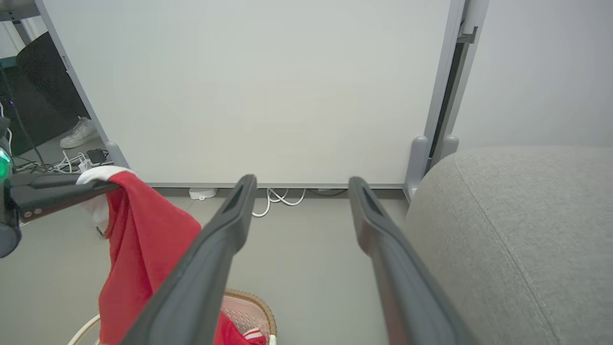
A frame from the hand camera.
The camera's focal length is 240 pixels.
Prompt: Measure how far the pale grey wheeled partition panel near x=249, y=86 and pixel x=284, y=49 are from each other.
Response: 13.0 centimetres

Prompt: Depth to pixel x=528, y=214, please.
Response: 23.6 centimetres

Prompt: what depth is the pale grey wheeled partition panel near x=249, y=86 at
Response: 60.9 centimetres

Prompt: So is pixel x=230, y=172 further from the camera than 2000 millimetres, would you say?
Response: no

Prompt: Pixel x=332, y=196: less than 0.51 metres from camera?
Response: no

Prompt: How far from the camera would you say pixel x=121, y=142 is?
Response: 75.2 centimetres

